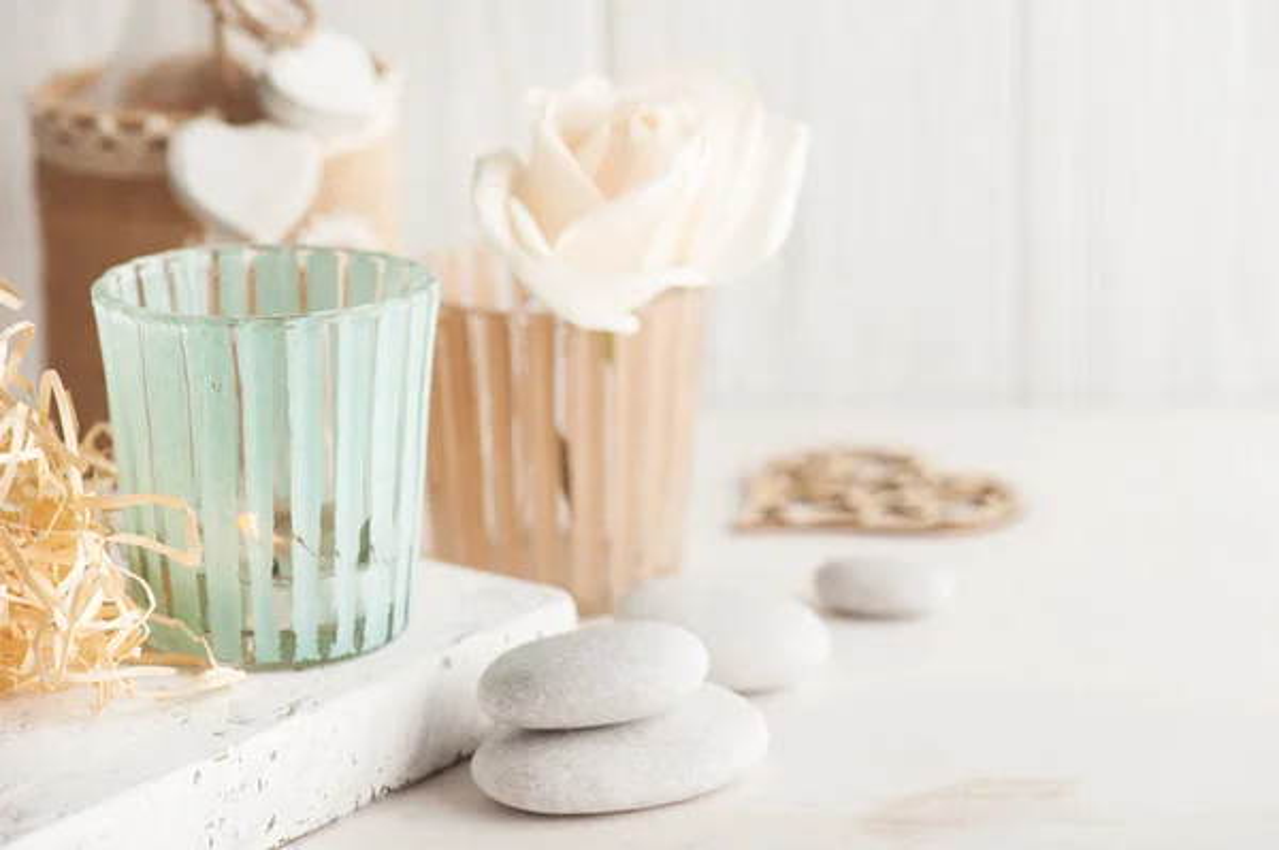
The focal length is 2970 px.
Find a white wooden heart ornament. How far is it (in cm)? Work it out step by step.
Position in the image: (244, 175)
Endpoints: (169, 158), (316, 190)
Span in pixels = √((316 - 169)² + (190 - 158)²) = 150 px
True span ≈ 3.5 cm
Depth = focal length × true span / span in pixels = 2970 × 3.5 / 150 = 69.3 cm
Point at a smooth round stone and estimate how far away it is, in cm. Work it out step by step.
Position in the image: (625, 759)
Endpoints: (476, 782), (766, 736)
Span in pixels = √((766 - 476)² + (782 - 736)²) = 294 px
True span ≈ 5.6 cm
Depth = focal length × true span / span in pixels = 2970 × 5.6 / 294 = 56.6 cm
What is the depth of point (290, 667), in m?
0.574
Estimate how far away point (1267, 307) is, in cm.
85.7
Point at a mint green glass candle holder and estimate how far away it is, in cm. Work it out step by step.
Position in the image: (276, 439)
Endpoints: (246, 248), (305, 661)
Span in pixels = √((305 - 246)² + (661 - 248)²) = 417 px
True span ≈ 8.0 cm
Depth = focal length × true span / span in pixels = 2970 × 8.0 / 417 = 57.0 cm
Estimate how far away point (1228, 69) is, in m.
0.834
